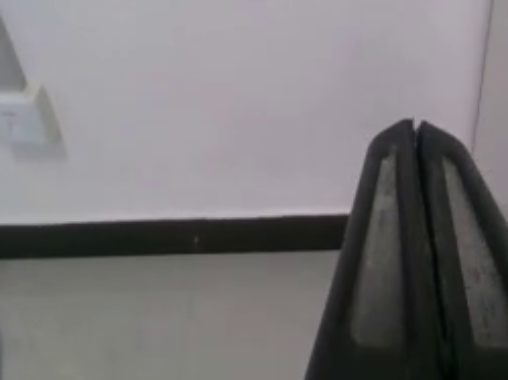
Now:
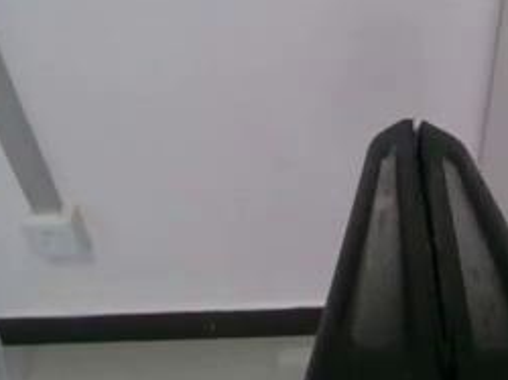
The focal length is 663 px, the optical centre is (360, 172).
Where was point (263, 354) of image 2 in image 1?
[247, 273]
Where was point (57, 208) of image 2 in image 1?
[21, 86]
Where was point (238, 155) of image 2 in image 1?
[218, 22]
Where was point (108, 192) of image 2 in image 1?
[76, 67]
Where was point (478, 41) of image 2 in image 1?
out of view
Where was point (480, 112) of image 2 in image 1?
out of view
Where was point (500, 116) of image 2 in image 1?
out of view
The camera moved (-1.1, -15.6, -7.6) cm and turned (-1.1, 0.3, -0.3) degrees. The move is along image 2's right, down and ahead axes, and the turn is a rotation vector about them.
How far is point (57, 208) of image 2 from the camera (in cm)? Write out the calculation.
In image 1: (21, 86)
Lens distortion: small
Without the rotation = (21, 86) rotated by (1.1, -0.3, 0.3) degrees = (16, 71)
Parallax in y = 71 - 208 = -137 px
Pixels from centre = 71 - 172 = -101 px
Depth = (focal length × move down - pixels from centre × move ahead) / parallax = (663 × (-15.6) - (-101) × (-7.6)) / (-137) = (-10342.8 - 767.6) / (-137) = -11110.4 / (-137) = 81.1 cm
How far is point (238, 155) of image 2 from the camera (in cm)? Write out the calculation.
In image 1: (218, 22)
Lens distortion: small
Without the rotation = (218, 22) rotated by (1.1, -0.3, 0.3) degrees = (215, 8)
Parallax in y = 8 - 155 = -147 px
Pixels from centre = 8 - 172 = -164 px
Depth = (focal length × move down - pixels from centre × move ahead) / parallax = (663 × (-15.6) - (-164) × (-7.6)) / (-147) = (-10342.8 - 1246.4) / (-147) = -11589.2 / (-147) = 78.8 cm
